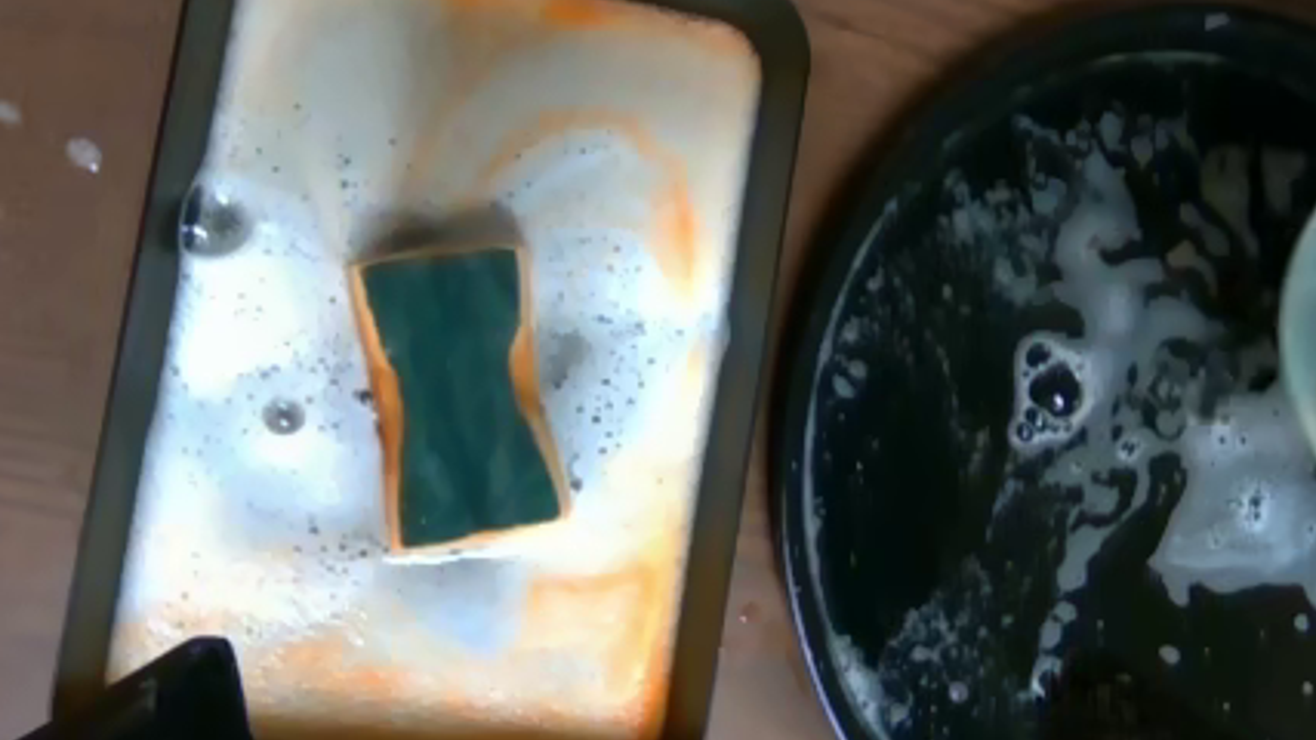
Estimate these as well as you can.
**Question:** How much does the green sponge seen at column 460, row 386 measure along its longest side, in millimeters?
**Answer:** 88

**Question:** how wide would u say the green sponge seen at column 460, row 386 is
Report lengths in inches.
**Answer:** 1.8

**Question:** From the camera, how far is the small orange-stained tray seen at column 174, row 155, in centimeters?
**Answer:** 30.6

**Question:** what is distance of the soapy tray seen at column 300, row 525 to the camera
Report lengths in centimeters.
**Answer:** 31.3

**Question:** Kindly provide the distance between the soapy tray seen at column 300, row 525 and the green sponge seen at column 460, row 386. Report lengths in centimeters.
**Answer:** 6.9

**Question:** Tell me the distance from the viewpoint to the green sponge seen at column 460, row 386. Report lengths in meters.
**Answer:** 0.303

